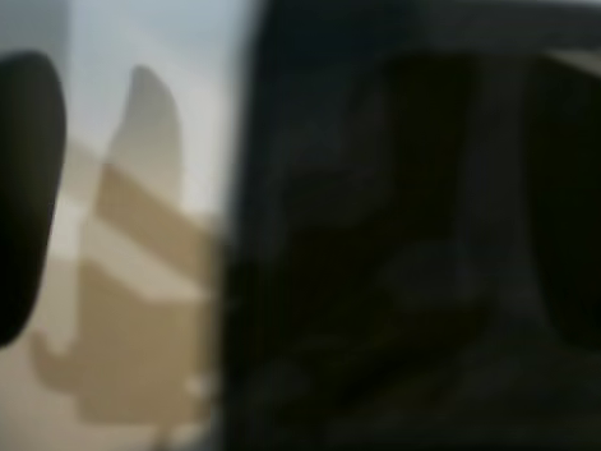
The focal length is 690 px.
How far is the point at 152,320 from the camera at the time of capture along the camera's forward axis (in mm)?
165

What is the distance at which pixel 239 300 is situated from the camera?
0.163 m

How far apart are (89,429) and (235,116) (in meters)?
0.086

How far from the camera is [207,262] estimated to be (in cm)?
15.9

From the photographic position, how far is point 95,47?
0.140 metres

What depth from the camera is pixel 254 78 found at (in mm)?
143

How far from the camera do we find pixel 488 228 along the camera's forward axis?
0.508 feet

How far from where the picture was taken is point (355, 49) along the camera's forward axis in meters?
0.140

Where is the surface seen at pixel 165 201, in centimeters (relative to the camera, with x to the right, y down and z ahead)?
(-3.0, -0.6, 15.3)

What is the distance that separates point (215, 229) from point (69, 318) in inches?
1.62

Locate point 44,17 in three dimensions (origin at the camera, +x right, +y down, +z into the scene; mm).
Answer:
(-53, -43, 138)

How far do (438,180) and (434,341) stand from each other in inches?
1.54

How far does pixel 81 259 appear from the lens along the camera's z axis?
15.9 cm

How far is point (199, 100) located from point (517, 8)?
0.068 meters

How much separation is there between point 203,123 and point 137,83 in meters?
0.016

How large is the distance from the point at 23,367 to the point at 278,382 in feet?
0.198

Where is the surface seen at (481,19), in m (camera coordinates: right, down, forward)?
(0.037, -0.042, 0.137)

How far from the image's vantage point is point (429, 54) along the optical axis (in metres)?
0.140
